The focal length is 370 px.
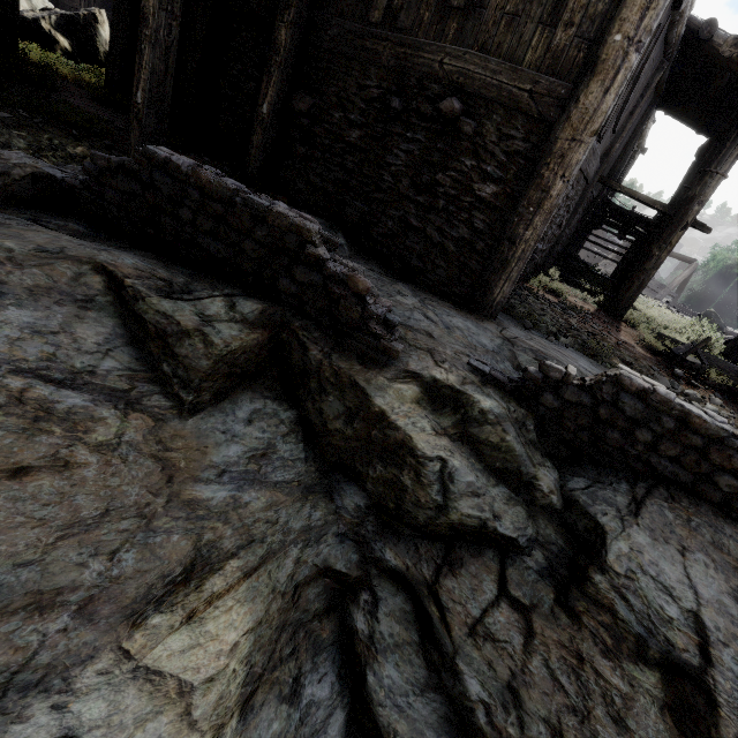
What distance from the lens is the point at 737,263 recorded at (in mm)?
33469

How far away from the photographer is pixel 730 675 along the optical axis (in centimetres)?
268

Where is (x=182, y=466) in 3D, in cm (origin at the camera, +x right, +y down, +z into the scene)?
(-135, 70, 267)

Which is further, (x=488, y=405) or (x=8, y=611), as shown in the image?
(x=488, y=405)

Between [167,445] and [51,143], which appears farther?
[51,143]

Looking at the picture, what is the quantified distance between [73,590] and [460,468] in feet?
9.01

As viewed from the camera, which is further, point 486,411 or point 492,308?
point 492,308

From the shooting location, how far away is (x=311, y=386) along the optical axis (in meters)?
3.43

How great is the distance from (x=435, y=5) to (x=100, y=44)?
1146cm

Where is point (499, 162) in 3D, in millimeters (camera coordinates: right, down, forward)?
(1796, -2840, 5062)

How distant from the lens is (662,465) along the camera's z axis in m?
3.45

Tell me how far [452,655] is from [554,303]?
6741mm

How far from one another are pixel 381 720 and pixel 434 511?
162 centimetres

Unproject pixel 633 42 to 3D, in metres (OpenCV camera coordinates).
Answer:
(2.94, -3.63, 4.09)

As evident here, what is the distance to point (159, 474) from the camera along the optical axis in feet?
8.37

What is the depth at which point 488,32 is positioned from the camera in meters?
4.79

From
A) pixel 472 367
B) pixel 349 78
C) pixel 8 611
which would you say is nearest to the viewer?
pixel 8 611

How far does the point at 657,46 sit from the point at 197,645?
10618mm

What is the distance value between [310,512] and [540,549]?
2.08 m

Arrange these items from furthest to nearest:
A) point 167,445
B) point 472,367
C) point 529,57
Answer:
point 529,57 > point 472,367 > point 167,445

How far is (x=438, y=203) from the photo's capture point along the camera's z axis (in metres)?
5.49

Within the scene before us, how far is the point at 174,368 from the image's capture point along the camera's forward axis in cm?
283

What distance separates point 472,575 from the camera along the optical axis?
3.22 metres
